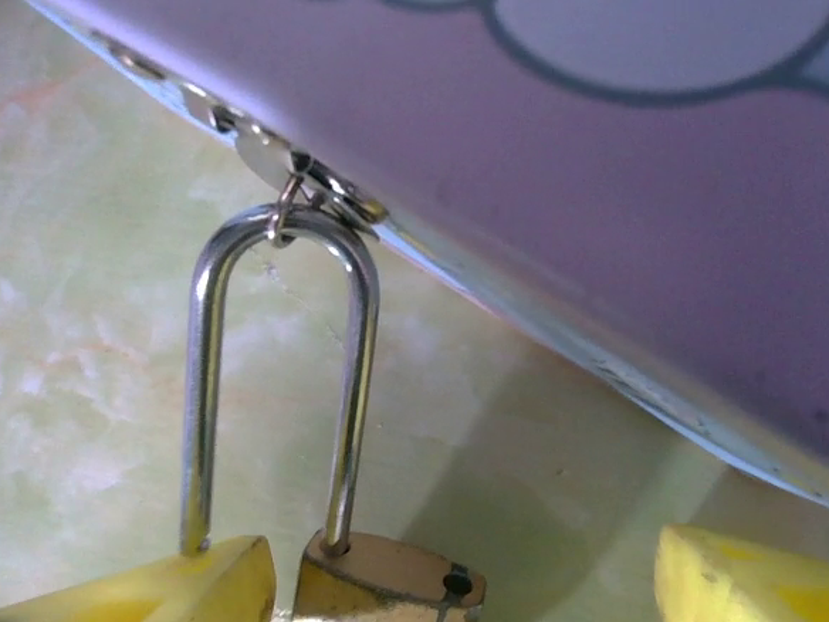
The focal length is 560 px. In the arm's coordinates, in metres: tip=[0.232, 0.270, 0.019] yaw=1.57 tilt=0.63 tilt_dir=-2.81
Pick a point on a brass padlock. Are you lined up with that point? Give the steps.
Brass padlock: pixel (385, 609)
Going straight down, the gripper lands at: (464, 558)
Error right in the picture ~ -0.009 m
Error up in the picture ~ -0.006 m
Picture right, in the arm's axes = (cos(yaw), sin(yaw)) = (cos(1.57), sin(1.57)) = (0.001, 1.000)
Picture up, in the arm's axes = (-sin(yaw), cos(yaw)) = (-1.000, 0.001)
Move = error right * picture right + error up * picture up = -0.009 * (0.001, 1.000) + (-0.006) * (-1.000, 0.001) = (0.006, -0.009) m
New position = tip + move = (0.232, 0.270) + (0.006, -0.009) = (0.238, 0.261) m
Distance to move = sqrt(0.006**2 + (-0.009)**2) = 0.011 m
Lined up (within 0.02 m)? 0.011 < 0.02, so yes
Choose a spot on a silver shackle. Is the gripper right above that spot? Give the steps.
Silver shackle: pixel (249, 227)
Going straight down, the gripper lands at: (464, 558)
Error right in the picture ~ -0.016 m
Error up in the picture ~ 0.046 m
Picture right, in the arm's axes = (cos(yaw), sin(yaw)) = (cos(1.57), sin(1.57)) = (0.001, 1.000)
Picture up, in the arm's axes = (-sin(yaw), cos(yaw)) = (-1.000, 0.001)
Move = error right * picture right + error up * picture up = -0.016 * (0.001, 1.000) + 0.046 * (-1.000, 0.001) = (-0.046, -0.016) m
New position = tip + move = (0.232, 0.270) + (-0.046, -0.016) = (0.186, 0.254) m
Distance to move = sqrt((-0.046)**2 + (-0.016)**2) = 0.049 m
Lined up (within 0.02 m)? 0.049 >= 0.02, so no
